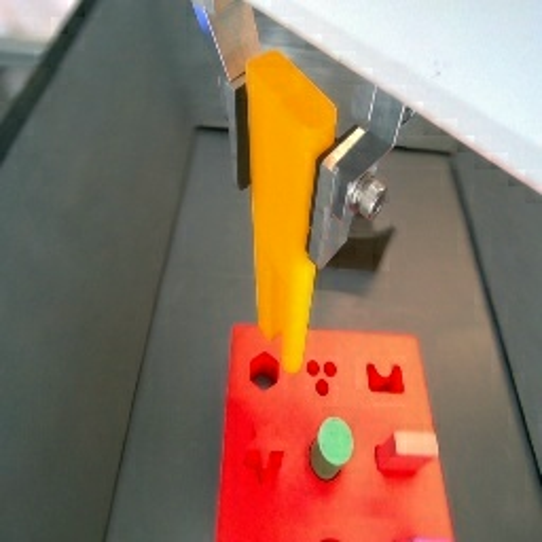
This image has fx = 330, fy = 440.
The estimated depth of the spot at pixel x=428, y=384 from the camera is 0.44 m.
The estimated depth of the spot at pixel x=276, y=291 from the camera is 0.19 m.
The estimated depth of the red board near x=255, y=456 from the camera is 0.31 m.
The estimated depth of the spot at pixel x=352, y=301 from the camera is 0.49 m.
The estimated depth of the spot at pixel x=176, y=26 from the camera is 0.61 m.
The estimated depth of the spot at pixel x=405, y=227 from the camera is 0.56 m.
